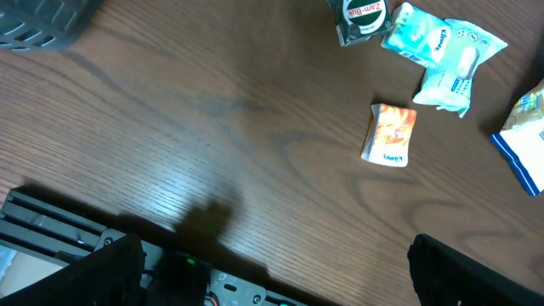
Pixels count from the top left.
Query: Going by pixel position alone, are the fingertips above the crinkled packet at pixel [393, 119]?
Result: No.
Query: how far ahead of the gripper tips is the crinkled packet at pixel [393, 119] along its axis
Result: 24.8 cm.
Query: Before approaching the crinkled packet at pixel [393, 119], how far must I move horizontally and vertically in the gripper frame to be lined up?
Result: Right by 14.5 cm and down by 3.7 cm.
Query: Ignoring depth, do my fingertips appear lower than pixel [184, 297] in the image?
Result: No.
